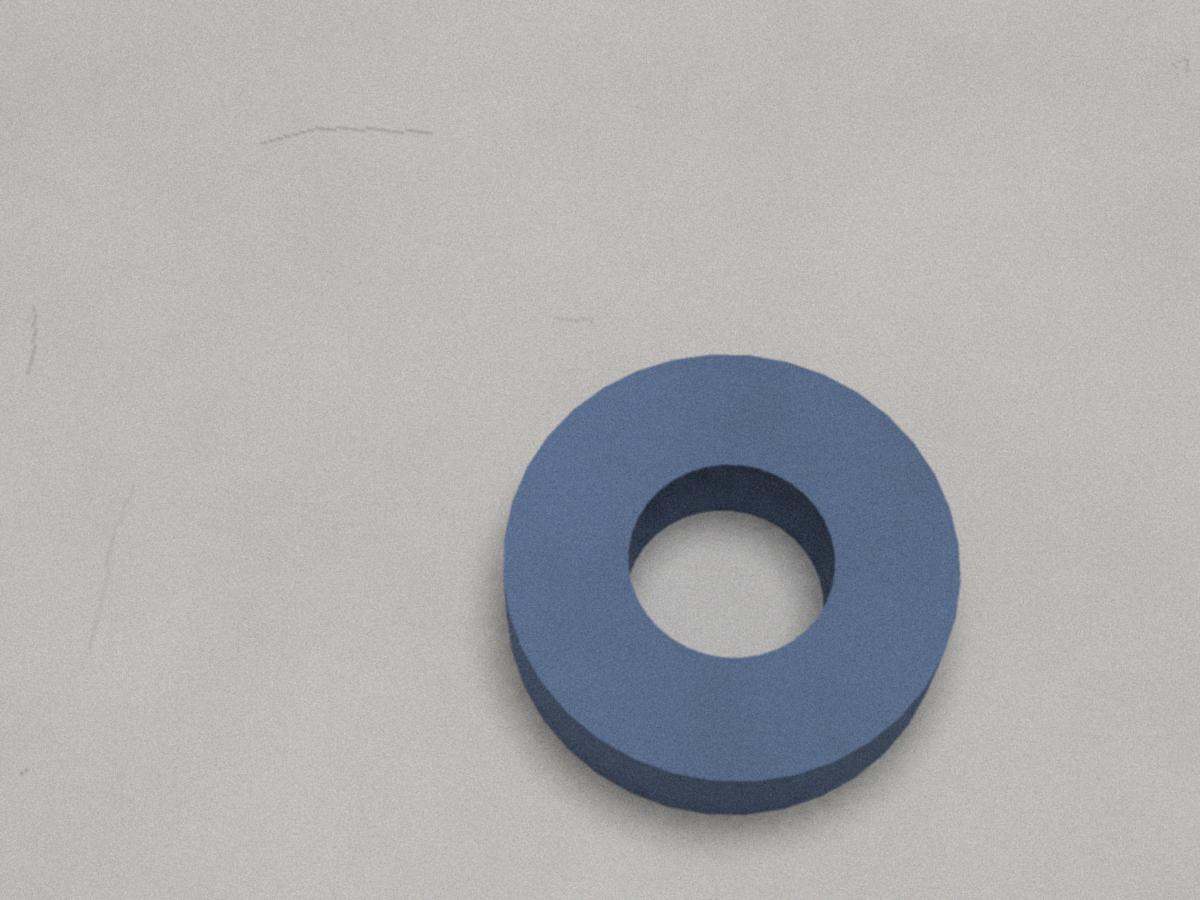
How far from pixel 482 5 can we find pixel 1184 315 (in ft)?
0.449

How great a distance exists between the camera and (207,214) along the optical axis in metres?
0.403

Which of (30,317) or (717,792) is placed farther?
(30,317)

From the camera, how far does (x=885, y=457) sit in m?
0.365

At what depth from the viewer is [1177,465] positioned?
1.265ft

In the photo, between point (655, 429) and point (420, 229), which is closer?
point (655, 429)

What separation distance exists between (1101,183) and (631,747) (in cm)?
13.9

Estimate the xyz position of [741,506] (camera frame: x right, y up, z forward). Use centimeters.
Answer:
(2.3, -0.9, 37.9)

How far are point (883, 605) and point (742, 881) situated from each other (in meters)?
0.048

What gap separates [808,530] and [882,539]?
0.052ft

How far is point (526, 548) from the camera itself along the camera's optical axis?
358mm

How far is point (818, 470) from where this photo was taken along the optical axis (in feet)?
1.194

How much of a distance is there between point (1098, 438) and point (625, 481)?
0.274ft

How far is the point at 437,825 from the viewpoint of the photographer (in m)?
0.360

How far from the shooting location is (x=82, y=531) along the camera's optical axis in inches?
14.92

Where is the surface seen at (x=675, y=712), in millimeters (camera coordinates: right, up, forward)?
(11, -39, 347)

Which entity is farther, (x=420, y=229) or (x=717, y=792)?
(x=420, y=229)

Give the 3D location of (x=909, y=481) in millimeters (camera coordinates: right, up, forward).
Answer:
(49, -5, 363)

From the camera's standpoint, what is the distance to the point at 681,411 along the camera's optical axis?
1.207 feet

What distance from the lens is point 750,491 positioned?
1.223 ft

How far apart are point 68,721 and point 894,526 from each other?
13.4 cm
